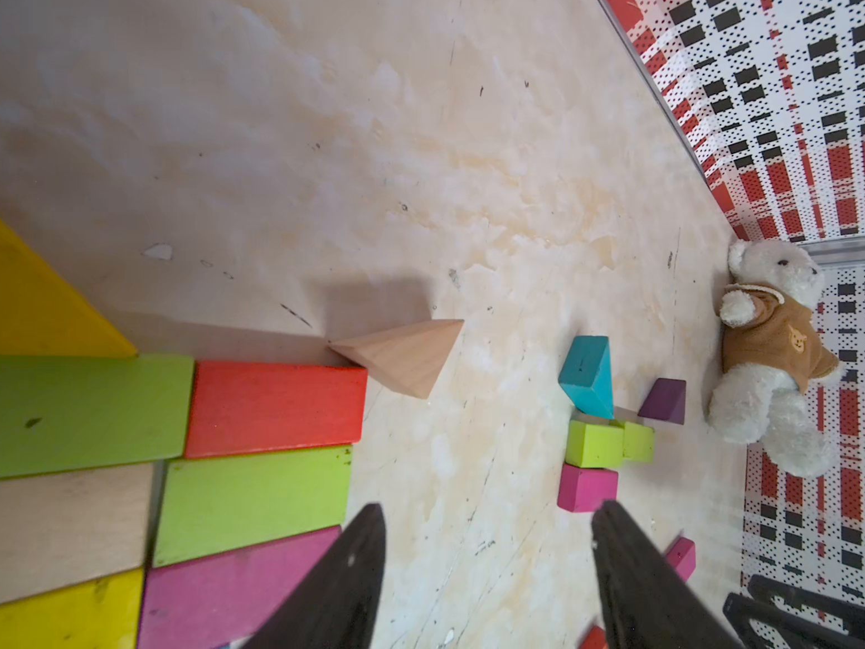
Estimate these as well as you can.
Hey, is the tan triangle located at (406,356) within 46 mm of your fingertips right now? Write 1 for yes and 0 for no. 0
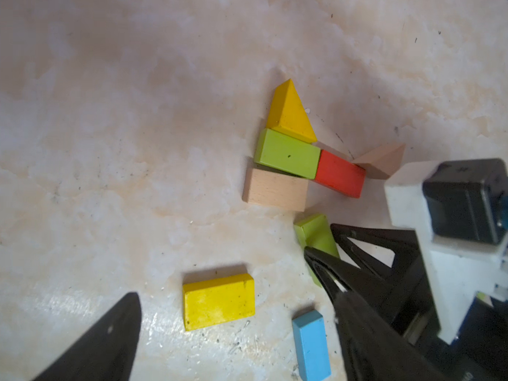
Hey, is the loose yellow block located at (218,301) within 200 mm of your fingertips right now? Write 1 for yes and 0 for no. 1
